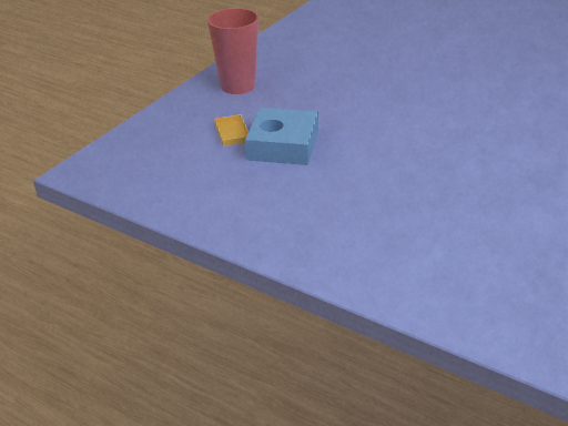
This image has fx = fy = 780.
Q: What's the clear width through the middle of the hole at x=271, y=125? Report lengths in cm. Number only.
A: 3
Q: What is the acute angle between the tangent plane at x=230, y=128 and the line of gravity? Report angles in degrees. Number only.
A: 90
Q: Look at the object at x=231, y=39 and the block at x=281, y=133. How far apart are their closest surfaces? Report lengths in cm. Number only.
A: 10
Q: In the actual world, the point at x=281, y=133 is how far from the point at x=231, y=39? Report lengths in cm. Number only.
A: 19
